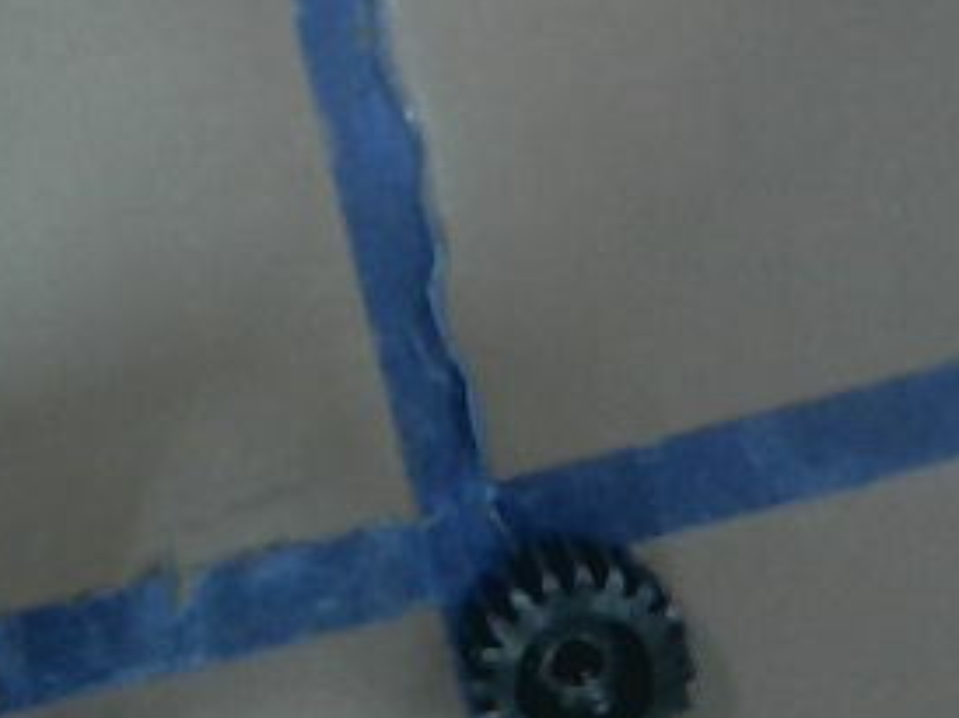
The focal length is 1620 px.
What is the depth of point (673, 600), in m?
0.163
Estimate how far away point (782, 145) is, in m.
0.161
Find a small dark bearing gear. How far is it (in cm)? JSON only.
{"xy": [575, 646], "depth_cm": 16.0}
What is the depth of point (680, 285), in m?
0.162
